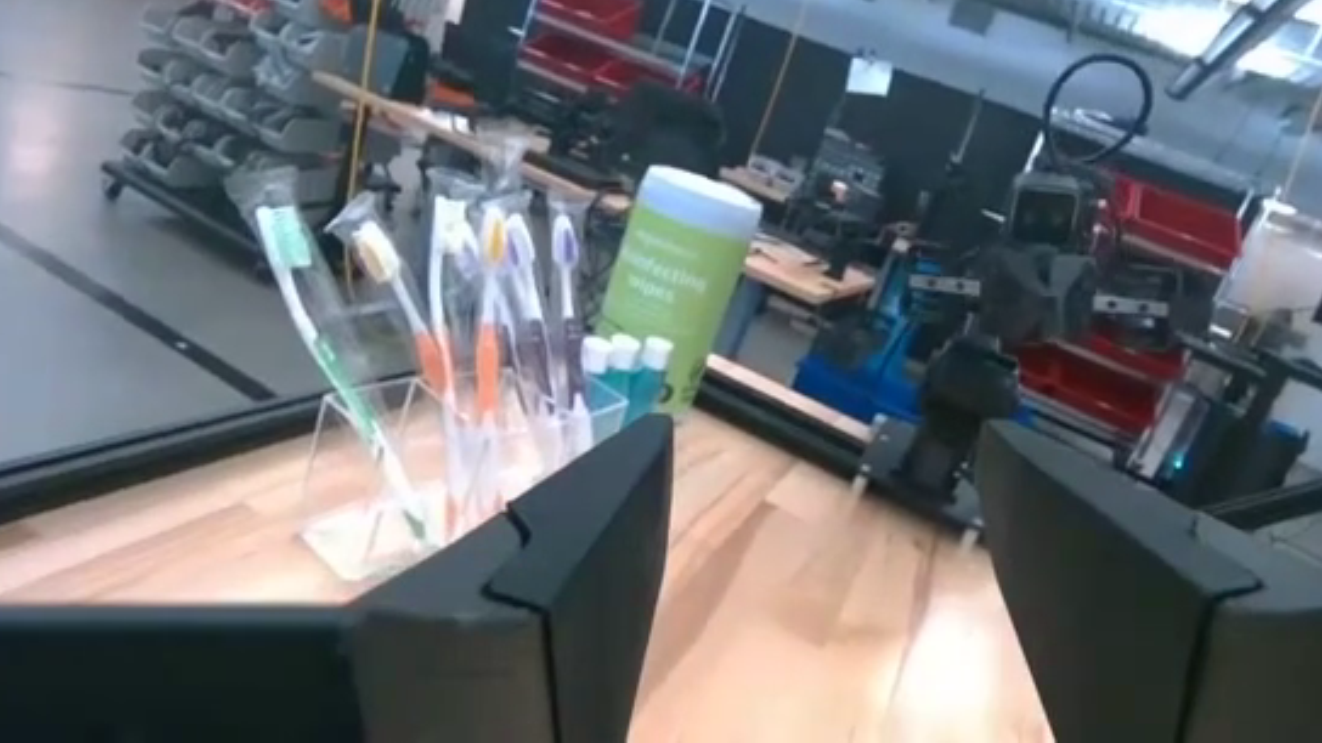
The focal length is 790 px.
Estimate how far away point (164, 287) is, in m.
2.446
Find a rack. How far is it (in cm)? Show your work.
Pixel: (586, 52)
Endpoints: (530, 4), (730, 54)
Size in the image = √((730 − 530)² + (54 − 4)²) = 206 px
True size ≈ 129.8 cm
Distance = focal length × true size ÷ size in the image = 790 × 129.8 ÷ 206 = 497.8 cm
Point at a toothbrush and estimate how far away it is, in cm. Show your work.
Pixel: (370, 241)
Endpoints: (362, 226), (447, 382)
Size in the image = √((447 − 362)² + (382 − 226)²) = 178 px
True size ≈ 9.3 cm
Distance = focal length × true size ÷ size in the image = 790 × 9.3 ÷ 178 = 41.3 cm
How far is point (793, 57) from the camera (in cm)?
466.0
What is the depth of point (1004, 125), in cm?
398.6
